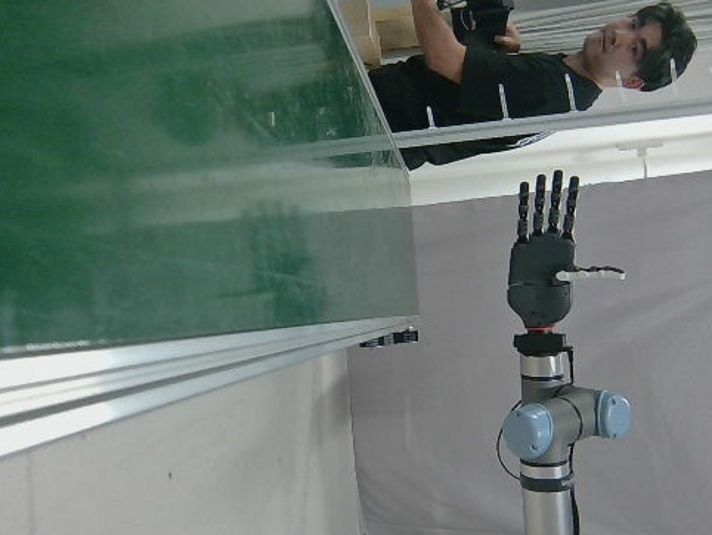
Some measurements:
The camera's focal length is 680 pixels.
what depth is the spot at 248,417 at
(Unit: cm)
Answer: Approximately 89 cm.
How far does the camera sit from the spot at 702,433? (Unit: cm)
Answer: Depth: 147 cm.
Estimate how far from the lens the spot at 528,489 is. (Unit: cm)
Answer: That's 105 cm.
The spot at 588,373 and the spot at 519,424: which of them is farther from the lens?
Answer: The spot at 588,373 is the more distant one.
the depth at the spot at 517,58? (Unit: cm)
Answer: The camera is 172 cm from the spot at 517,58.
